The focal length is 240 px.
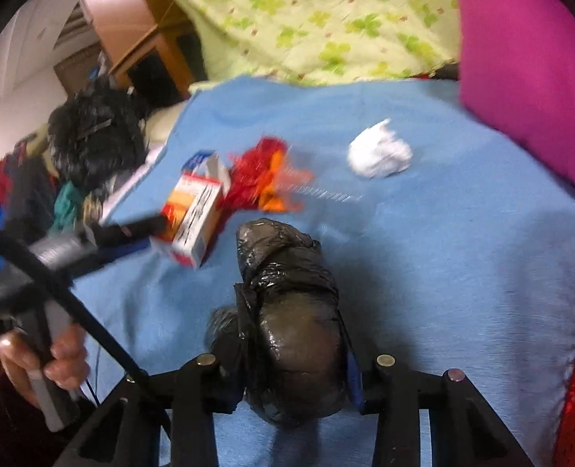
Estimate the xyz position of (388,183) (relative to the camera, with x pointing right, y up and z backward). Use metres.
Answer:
(0.094, 0.048, -0.210)

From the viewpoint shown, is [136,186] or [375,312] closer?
[375,312]

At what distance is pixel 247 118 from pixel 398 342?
500 millimetres

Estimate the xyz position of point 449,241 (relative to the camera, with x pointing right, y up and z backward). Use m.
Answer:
(0.122, -0.004, -0.154)

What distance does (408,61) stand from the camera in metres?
0.502

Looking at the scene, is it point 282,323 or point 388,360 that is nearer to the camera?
point 388,360

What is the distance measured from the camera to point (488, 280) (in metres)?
0.123

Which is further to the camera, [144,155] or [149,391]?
[144,155]

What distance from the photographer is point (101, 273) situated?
1.004 feet

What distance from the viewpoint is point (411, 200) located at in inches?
7.45

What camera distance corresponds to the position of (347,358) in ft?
0.275

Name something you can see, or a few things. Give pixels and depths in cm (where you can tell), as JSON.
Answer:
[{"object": "black bag", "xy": [94, 137]}, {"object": "white tissue ball", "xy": [379, 154], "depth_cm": 19.7}]

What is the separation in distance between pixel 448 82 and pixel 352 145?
45.6cm

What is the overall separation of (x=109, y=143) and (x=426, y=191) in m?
0.838

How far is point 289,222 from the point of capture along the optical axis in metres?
0.219

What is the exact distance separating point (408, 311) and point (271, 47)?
0.817 meters

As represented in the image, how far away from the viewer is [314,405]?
0.258 ft

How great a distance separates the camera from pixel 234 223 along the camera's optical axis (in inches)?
9.82
